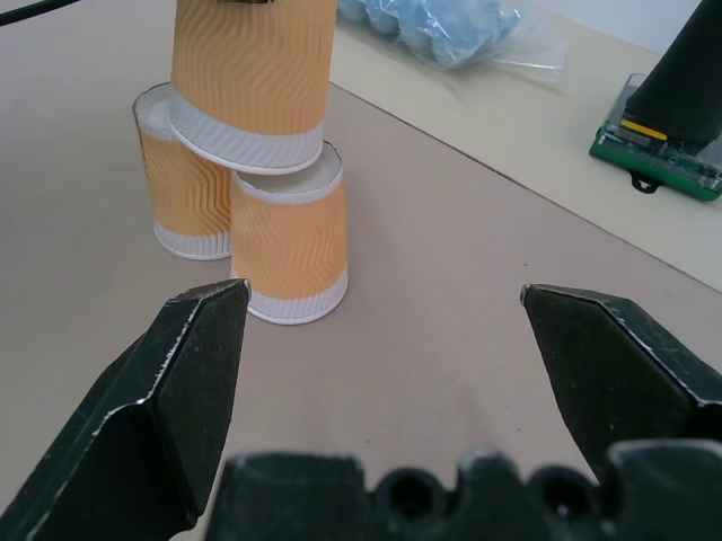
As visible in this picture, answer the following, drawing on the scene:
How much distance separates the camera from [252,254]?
0.765 feet

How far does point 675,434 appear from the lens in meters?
0.060

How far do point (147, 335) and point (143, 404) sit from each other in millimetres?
14

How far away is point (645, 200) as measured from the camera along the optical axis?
1.282ft

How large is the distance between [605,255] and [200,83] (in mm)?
303

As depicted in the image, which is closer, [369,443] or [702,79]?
[369,443]

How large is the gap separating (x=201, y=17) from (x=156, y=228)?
150mm

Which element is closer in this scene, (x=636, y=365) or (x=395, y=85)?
(x=636, y=365)

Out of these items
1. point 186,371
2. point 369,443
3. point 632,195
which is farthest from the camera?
point 632,195

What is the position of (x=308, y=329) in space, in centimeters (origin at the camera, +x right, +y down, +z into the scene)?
(-2.7, 3.4, 25.9)

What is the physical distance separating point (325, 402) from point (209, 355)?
16.7cm

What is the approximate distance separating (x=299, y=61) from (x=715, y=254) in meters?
0.363

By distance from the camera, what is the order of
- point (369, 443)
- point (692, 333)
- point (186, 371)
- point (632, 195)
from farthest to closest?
1. point (632, 195)
2. point (692, 333)
3. point (369, 443)
4. point (186, 371)

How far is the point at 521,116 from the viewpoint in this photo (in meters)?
0.461

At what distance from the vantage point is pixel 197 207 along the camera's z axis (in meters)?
0.258

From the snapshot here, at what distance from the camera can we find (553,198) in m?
0.374

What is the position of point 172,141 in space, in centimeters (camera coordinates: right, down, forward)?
(-9.6, -6.8, 23.0)

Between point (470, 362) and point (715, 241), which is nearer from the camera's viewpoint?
point (470, 362)

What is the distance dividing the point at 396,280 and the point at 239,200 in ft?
0.391

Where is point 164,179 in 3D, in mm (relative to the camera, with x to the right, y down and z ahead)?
(-107, -51, 247)

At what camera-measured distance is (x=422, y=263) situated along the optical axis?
0.306 metres

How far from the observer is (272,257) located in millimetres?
229

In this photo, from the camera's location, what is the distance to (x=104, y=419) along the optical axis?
54mm
